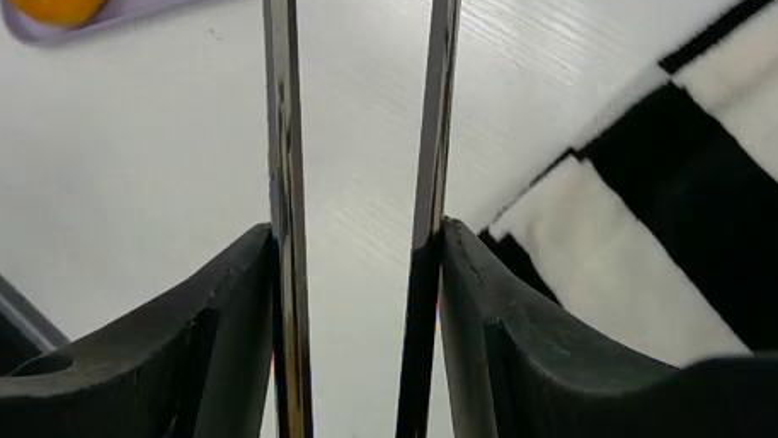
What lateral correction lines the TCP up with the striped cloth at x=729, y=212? 16.0 centimetres to the right.
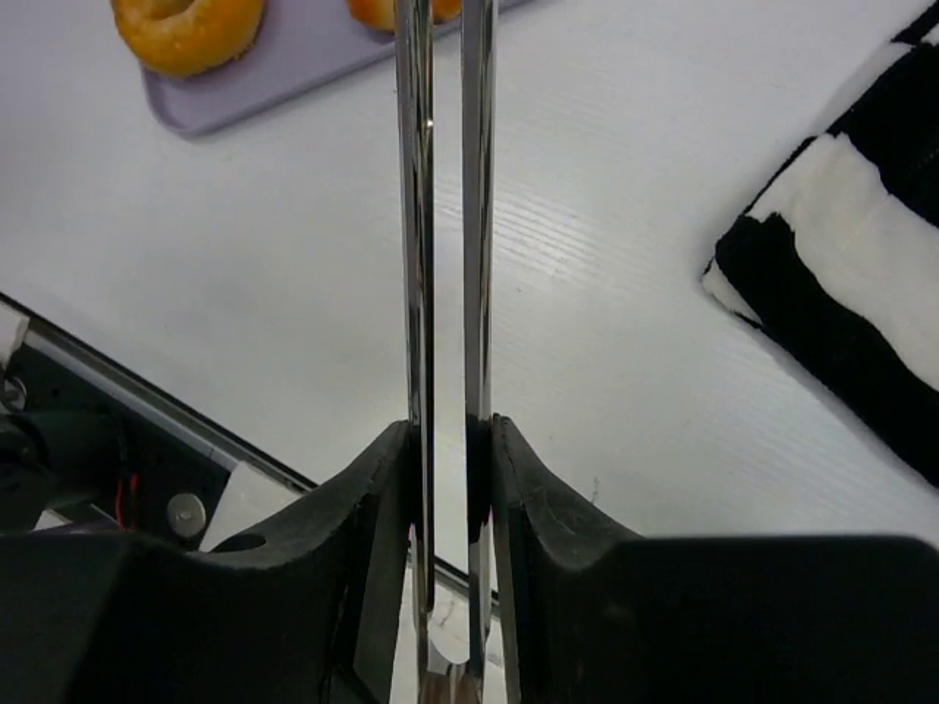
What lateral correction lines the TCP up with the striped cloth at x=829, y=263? 17.6 centimetres to the right.
